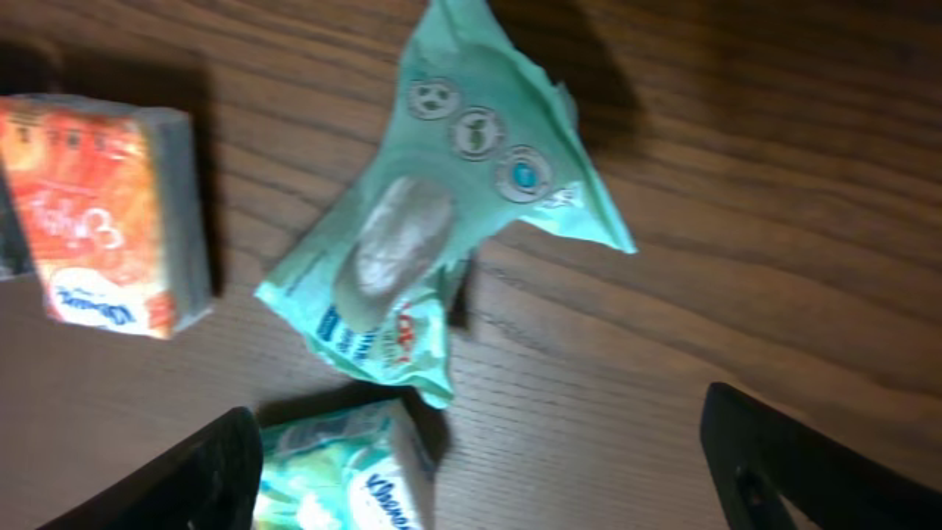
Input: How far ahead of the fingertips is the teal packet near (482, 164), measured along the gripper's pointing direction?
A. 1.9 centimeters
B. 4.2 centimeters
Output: B
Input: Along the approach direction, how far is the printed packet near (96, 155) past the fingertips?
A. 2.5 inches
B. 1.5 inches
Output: A
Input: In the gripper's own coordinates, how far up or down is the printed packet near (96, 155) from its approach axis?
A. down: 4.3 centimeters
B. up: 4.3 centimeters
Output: B
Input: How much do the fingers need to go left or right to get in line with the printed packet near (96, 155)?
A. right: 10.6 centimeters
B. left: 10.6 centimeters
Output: B
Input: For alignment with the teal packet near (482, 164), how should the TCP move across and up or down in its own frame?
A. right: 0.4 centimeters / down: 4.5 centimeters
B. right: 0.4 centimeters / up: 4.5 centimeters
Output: B
